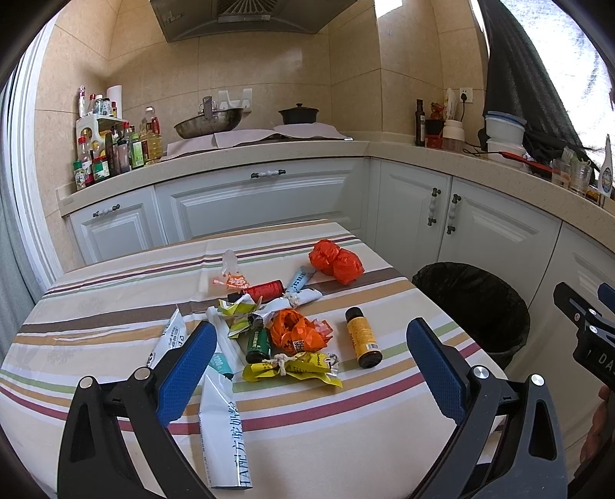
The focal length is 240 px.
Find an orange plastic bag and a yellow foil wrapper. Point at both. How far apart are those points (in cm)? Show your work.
Orange plastic bag: at (293, 333), depth ≈ 21.0 cm
Yellow foil wrapper: at (306, 364), depth ≈ 19.1 cm
Gap in the image plane ≈ 2.7 cm
Depth gap = 21.0 - 19.1 = 1.9 cm
Distance = √(gap in the image plane² + depth gap²) = √(2.7² + 1.9²) = 3.3 cm
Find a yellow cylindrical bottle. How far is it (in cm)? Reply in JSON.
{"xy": [368, 352], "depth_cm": 19.5}
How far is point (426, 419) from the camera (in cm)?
14.7
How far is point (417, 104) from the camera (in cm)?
85.6
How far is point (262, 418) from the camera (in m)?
0.160
